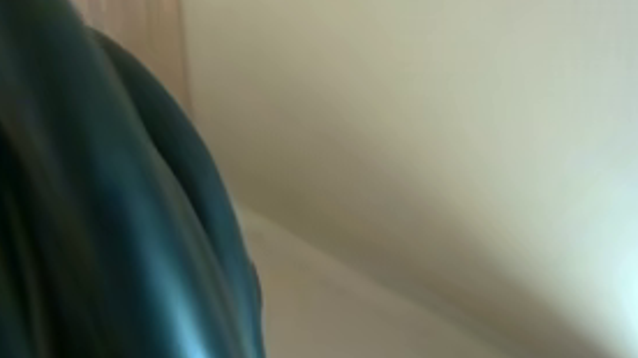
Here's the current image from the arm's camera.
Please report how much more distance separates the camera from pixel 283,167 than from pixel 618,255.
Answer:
6.9 in.
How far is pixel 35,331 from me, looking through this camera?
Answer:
2.4 in.
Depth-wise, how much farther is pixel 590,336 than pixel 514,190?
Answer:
7.1 in.
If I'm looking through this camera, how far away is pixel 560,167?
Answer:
25.2 in.
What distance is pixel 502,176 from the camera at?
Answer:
27.1 in.
